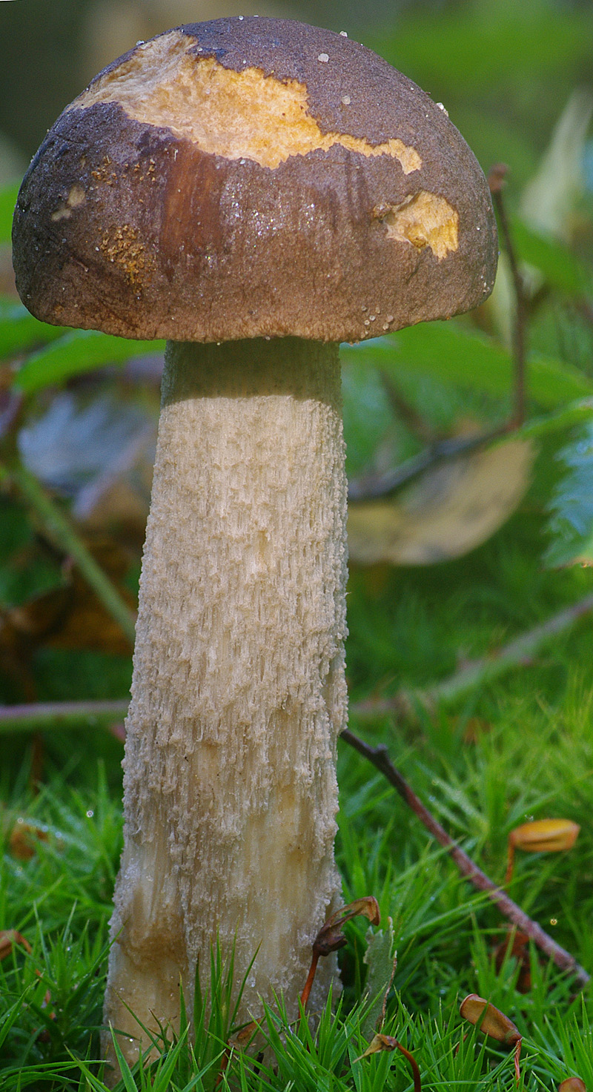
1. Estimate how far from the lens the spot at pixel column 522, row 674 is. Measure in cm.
Roughly 25.7cm from the viewpoint.
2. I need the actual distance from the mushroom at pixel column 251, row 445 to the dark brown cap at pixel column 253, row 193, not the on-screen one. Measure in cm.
It's about 3.2cm.
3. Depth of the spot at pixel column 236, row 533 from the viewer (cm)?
Somewhere near 16.0cm.
